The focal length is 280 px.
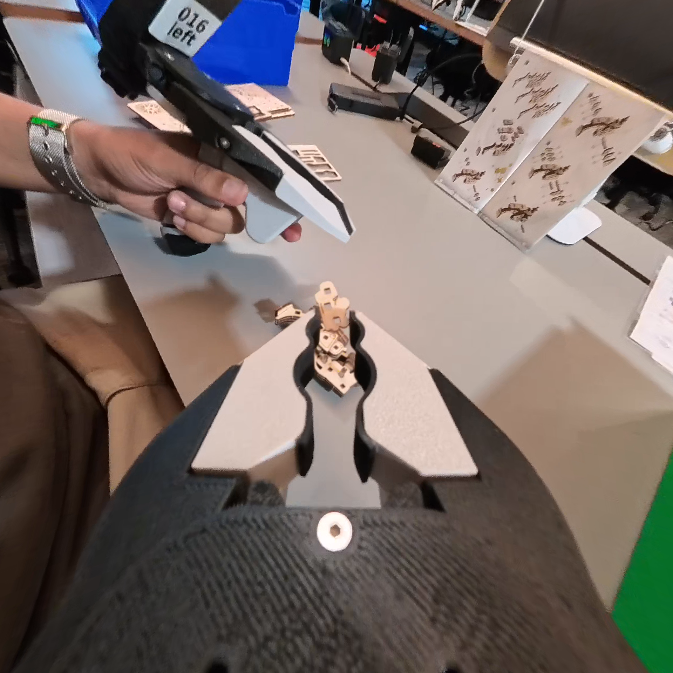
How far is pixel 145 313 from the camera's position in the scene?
22.1cm

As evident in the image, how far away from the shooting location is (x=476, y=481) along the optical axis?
0.062 meters

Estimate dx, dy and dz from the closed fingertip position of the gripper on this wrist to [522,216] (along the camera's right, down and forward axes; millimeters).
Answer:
(247, -144, 222)

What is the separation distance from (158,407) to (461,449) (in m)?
0.257

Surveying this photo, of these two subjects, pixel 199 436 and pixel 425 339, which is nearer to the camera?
pixel 199 436

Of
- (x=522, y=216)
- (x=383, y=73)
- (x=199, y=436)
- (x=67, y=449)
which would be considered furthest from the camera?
(x=383, y=73)

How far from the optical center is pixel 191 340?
21.7cm

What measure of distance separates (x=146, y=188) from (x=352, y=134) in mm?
390

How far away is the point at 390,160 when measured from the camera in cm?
45.4

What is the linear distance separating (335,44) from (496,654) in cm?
92.3

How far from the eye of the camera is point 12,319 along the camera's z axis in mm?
214

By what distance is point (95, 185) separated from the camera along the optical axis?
8.80 inches

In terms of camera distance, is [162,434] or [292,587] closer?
[292,587]

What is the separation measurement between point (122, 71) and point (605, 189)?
2.865 m

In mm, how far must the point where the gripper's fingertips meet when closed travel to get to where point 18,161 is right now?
276

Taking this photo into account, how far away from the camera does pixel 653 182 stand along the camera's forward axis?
5.325 ft

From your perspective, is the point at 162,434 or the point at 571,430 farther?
the point at 571,430

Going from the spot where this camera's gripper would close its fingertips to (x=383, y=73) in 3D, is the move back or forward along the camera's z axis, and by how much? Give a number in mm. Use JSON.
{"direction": "forward", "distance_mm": 490}

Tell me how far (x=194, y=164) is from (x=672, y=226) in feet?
12.461

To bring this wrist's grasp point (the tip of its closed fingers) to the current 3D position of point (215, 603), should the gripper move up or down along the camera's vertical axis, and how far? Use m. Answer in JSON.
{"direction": "down", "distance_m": 0.054}

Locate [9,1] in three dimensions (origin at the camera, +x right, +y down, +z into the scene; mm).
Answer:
(-537, -550, 464)

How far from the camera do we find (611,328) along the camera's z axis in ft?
1.084

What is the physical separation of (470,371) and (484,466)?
210 mm

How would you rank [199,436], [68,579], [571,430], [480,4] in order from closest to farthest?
[199,436] → [68,579] → [571,430] → [480,4]

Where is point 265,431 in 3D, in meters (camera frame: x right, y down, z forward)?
(-0.018, 0.024, 0.072)

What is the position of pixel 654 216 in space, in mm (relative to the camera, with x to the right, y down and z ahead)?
(2731, -1031, 2424)

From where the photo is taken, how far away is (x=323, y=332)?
0.694 feet
